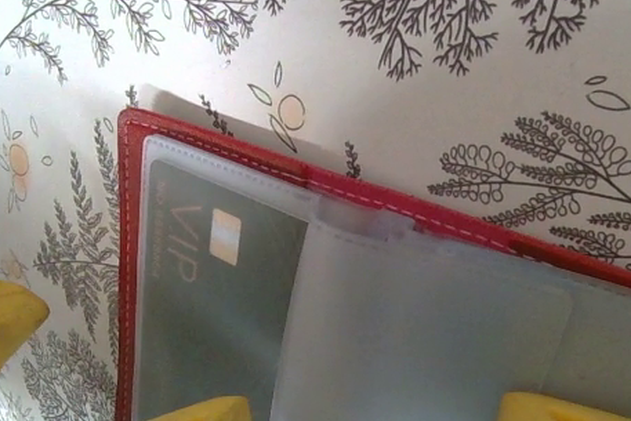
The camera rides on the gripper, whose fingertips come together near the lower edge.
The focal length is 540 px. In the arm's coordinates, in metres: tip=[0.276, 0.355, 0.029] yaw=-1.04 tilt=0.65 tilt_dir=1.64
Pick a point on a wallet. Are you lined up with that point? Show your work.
Wallet: at (373, 316)
Where the gripper would land if lowered straight down: (383, 415)
Error right in the image ~ -0.001 m
Error up in the image ~ 0.019 m
Image right, in the arm's axes = (cos(yaw), sin(yaw)) = (cos(-1.04), sin(-1.04)) = (0.506, -0.862)
Image up, in the arm's axes = (-sin(yaw), cos(yaw)) = (0.862, 0.506)
Move = error right * image right + error up * image up = -0.001 * (0.506, -0.862) + 0.019 * (0.862, 0.506) = (0.016, 0.010) m
Goal = tip + move = (0.276, 0.355) + (0.016, 0.010) = (0.292, 0.365) m
Length of the move = sqrt(0.016**2 + 0.010**2) = 0.019 m
Lined up (within 0.02 m)? 0.019 < 0.02, so yes
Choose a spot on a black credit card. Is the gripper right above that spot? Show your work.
Black credit card: at (222, 251)
Where the gripper would land if lowered straight down: (383, 415)
Error right in the image ~ -0.043 m
Error up in the image ~ 0.024 m
Image right, in the arm's axes = (cos(yaw), sin(yaw)) = (cos(-1.04), sin(-1.04)) = (0.506, -0.862)
Image up, in the arm's axes = (-sin(yaw), cos(yaw)) = (0.862, 0.506)
Move = error right * image right + error up * image up = -0.043 * (0.506, -0.862) + 0.024 * (0.862, 0.506) = (-0.001, 0.049) m
Goal = tip + move = (0.276, 0.355) + (-0.001, 0.049) = (0.275, 0.404) m
Length of the move = sqrt((-0.001)**2 + 0.049**2) = 0.049 m
Lined up (within 0.02 m)? 0.049 >= 0.02, so no
